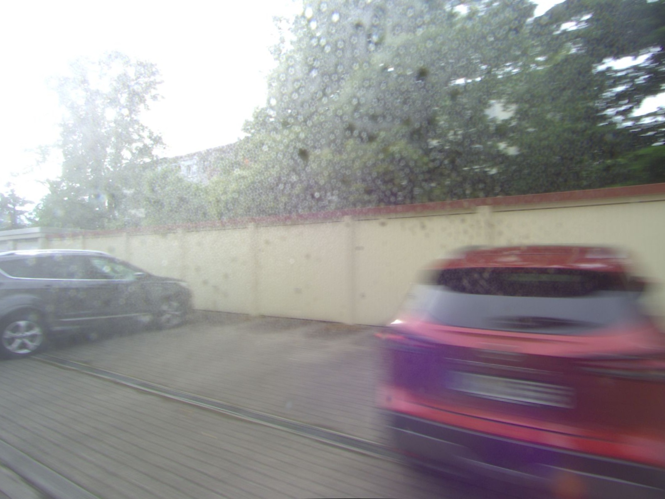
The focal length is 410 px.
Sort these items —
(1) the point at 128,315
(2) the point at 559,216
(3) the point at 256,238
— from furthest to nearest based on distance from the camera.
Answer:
(3) the point at 256,238
(1) the point at 128,315
(2) the point at 559,216

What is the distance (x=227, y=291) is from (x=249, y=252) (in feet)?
4.11

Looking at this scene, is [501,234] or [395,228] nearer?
[501,234]

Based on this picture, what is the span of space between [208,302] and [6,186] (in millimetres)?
33472

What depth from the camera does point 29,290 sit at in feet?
22.6

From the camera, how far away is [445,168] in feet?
61.4

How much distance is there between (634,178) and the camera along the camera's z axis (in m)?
10.1

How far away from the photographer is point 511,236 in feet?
22.8

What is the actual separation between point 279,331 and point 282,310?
155 centimetres

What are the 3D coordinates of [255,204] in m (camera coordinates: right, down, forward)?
(-2.48, -1.38, 13.29)

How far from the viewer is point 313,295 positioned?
9.35 meters

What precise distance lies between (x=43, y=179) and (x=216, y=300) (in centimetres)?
3925

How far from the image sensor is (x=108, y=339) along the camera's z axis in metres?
8.00

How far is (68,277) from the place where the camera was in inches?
294

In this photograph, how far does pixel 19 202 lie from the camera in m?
35.0

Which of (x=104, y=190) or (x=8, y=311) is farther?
(x=104, y=190)

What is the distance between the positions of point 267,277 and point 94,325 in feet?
12.4

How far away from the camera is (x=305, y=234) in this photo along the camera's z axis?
31.2ft

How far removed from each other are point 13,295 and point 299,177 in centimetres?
856

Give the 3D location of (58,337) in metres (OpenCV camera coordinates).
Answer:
(-5.39, 1.67, 8.26)

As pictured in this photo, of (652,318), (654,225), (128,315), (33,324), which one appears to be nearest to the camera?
(652,318)

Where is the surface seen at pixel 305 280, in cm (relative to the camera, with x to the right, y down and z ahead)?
(-62, 69, 949)

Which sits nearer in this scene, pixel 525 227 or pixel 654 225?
pixel 654 225
